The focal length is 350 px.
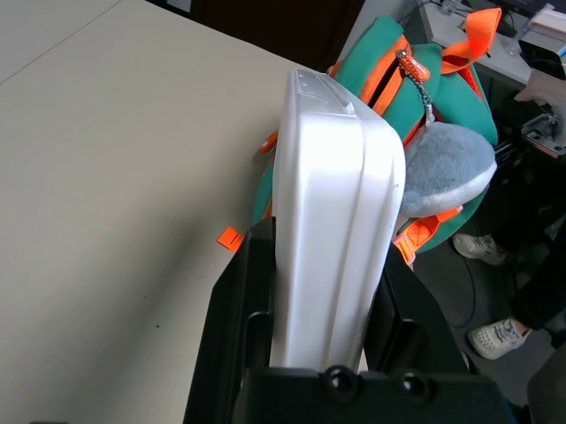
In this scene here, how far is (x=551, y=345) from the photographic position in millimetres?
1572

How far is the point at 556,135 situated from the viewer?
0.312 metres

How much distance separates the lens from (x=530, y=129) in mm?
320

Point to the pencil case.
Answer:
(332,230)

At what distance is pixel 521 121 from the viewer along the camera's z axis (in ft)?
1.072

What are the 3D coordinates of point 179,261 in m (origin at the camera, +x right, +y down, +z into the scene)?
(-0.112, 0.052, 0.378)

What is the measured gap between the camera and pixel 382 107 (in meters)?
0.272

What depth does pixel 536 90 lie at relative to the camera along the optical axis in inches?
13.09

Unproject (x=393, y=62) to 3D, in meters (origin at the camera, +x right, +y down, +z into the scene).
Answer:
(0.086, -0.118, 0.270)

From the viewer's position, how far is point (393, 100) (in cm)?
27.0

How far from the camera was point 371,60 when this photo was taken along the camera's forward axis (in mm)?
269
